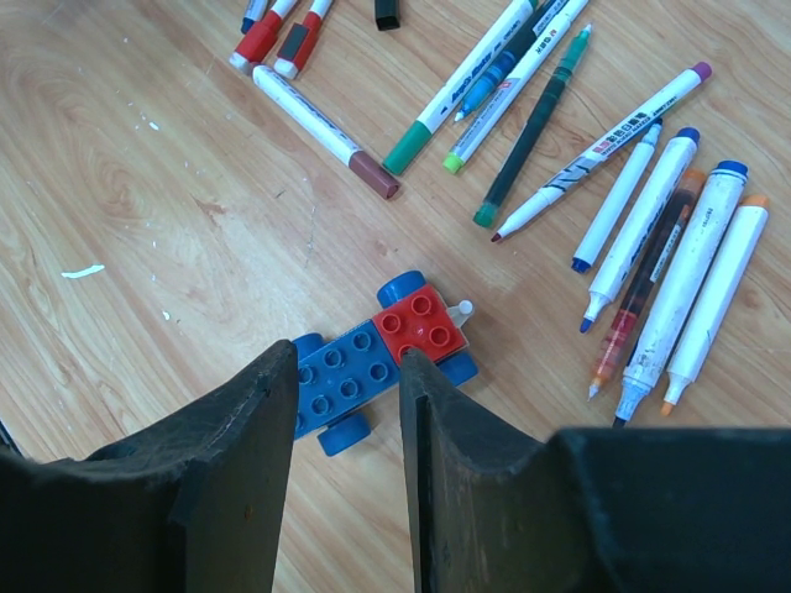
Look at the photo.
### What's the horizontal offset of the white pen located at (745, 227) from the tool tip in this view? [metres]
right by 0.180 metres

### you're the gripper. is the dark blue cap located at (728, 166) less than 0.4 metres from your fingertips?
yep

### Is the white pen located at (745, 227) beyond where the jaws end up after a 0.059 metres advance along their pointing direction?
yep

